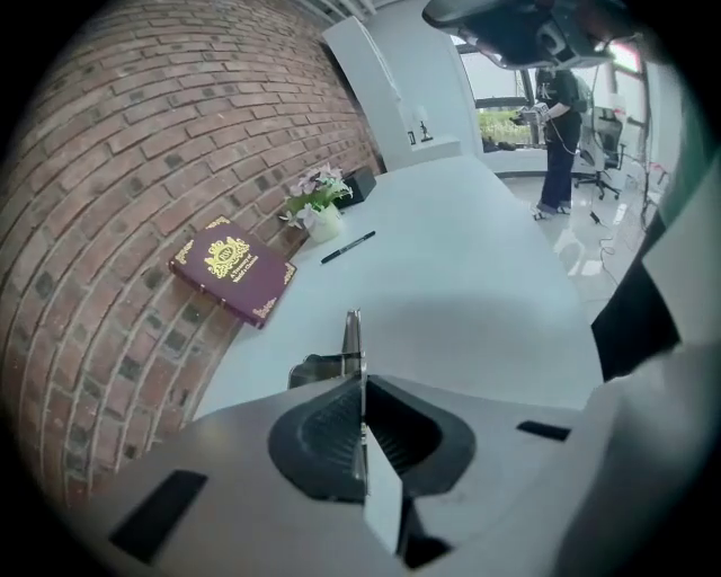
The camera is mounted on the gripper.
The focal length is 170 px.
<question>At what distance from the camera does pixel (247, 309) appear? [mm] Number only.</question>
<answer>279</answer>
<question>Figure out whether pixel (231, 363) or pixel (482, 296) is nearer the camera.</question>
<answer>pixel (482, 296)</answer>
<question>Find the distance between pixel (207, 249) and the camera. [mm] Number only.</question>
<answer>260</answer>
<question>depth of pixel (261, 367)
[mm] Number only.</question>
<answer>244</answer>
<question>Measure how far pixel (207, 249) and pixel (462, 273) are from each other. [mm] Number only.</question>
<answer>446</answer>
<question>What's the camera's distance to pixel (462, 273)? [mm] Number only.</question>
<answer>218</answer>
